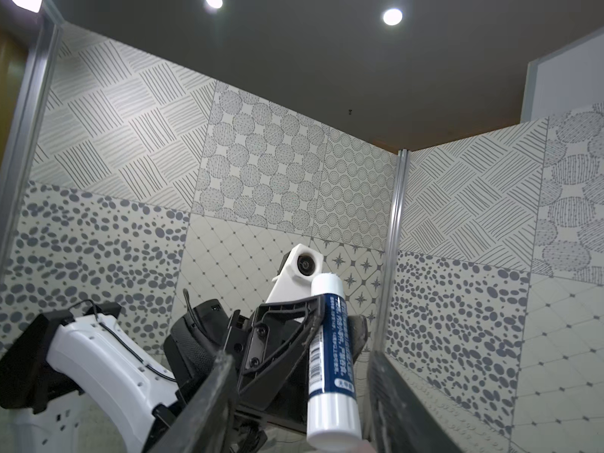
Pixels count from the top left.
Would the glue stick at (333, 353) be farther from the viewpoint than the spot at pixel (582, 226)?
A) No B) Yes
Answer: A
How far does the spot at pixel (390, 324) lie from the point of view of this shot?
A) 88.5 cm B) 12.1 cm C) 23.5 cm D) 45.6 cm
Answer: A
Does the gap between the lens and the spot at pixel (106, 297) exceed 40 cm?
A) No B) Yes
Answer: B
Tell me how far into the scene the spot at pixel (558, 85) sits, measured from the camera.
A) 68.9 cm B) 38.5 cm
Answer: A
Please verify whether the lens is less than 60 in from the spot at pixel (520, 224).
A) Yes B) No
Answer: A
